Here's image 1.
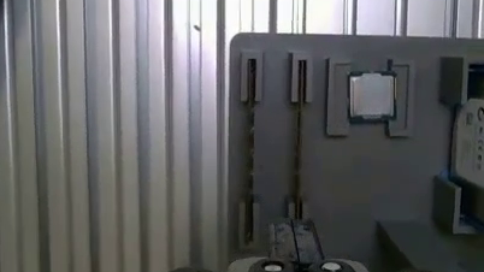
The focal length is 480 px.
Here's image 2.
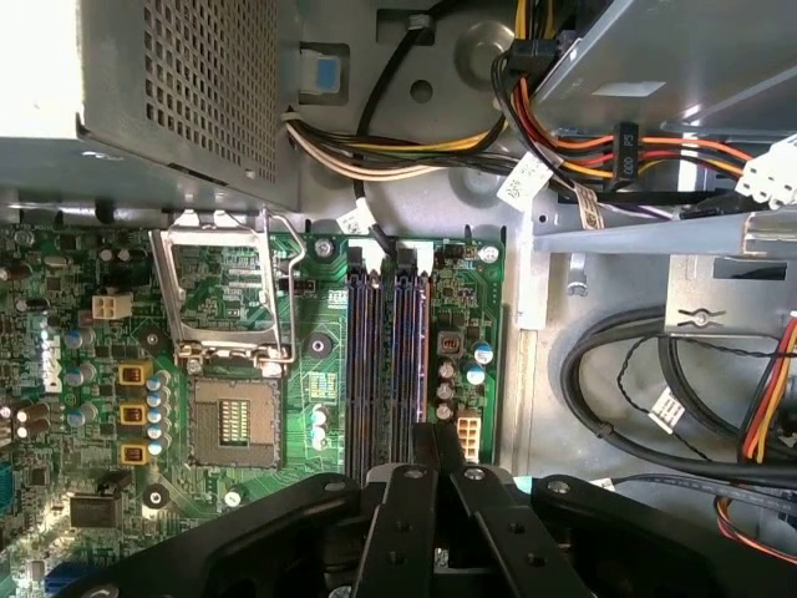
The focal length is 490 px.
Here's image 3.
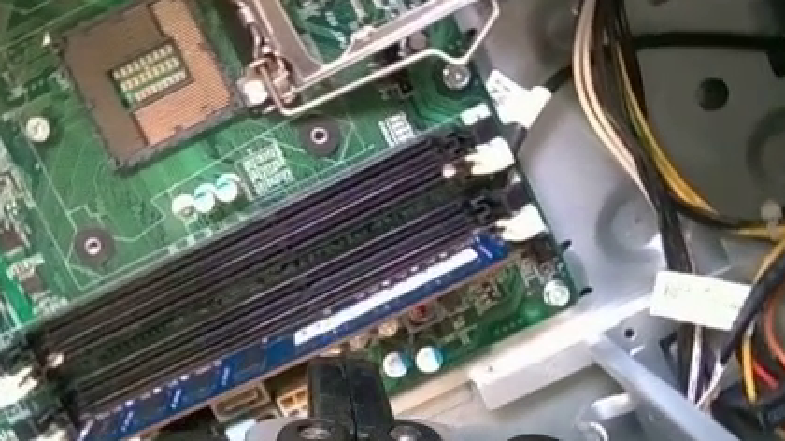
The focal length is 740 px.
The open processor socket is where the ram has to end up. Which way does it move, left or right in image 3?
left

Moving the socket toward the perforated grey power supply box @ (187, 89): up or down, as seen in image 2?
up

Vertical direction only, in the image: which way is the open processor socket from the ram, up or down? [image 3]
up

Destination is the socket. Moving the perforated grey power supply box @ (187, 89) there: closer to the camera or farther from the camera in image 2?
farther

